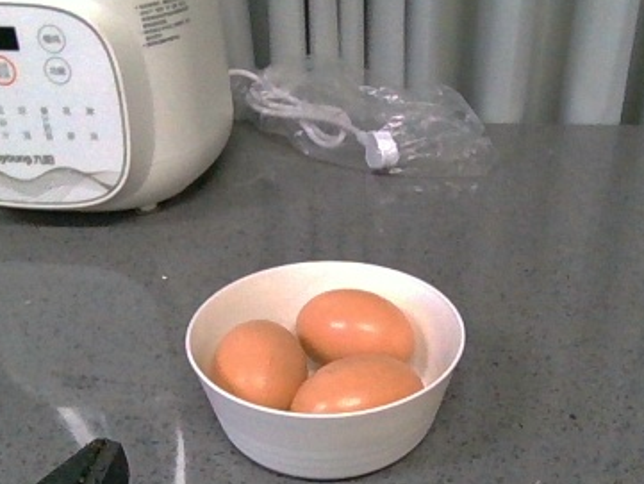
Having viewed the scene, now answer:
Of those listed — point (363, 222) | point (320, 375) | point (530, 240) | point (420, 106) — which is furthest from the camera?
point (420, 106)

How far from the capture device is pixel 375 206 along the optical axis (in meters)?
0.546

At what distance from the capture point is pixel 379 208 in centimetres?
54.3

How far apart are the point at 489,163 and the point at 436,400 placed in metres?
0.366

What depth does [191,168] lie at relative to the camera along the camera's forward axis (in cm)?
53.2

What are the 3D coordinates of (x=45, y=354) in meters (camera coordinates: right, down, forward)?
(-0.146, 0.060, 0.375)

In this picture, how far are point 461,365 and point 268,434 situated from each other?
12.8 centimetres

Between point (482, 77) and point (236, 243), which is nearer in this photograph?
point (236, 243)

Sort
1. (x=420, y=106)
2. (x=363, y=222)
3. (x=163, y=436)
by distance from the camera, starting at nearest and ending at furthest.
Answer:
(x=163, y=436) < (x=363, y=222) < (x=420, y=106)

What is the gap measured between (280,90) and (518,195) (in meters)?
0.265

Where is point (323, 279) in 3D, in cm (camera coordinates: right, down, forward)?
(0.1, 1.9, 35.3)

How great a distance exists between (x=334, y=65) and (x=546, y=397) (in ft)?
1.466

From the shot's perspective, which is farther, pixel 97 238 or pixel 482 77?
pixel 482 77

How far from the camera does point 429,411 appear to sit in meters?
0.284

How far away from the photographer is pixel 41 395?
34.3 cm

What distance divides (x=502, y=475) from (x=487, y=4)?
0.534 m

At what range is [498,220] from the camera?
1.696ft

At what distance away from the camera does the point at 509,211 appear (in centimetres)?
53.3

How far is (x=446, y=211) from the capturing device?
0.533 meters

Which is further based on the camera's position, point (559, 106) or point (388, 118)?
point (559, 106)

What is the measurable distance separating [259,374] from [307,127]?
0.415m

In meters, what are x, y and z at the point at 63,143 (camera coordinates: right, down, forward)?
(-0.169, -0.063, 0.474)

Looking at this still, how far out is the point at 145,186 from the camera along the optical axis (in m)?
0.504
